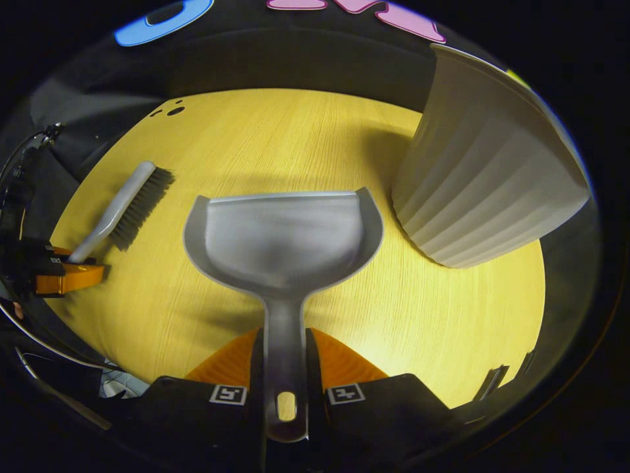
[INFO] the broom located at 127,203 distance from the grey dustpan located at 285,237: 19.6 cm
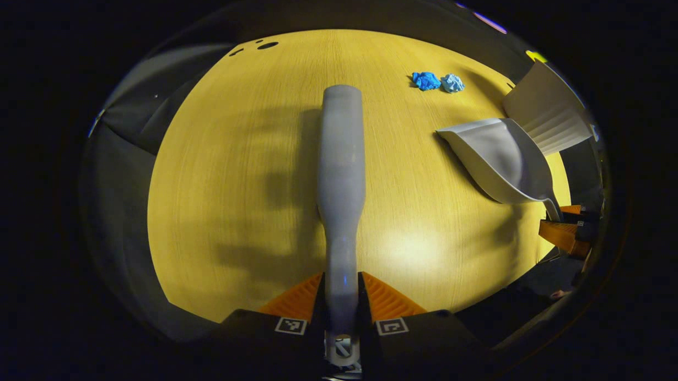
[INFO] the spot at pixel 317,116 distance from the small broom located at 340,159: 10.4 cm
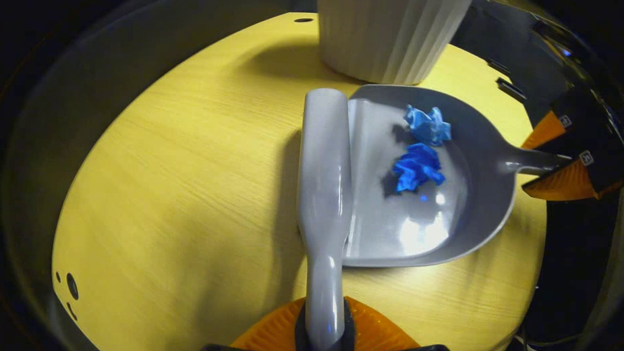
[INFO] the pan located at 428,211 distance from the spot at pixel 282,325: 15.9 cm
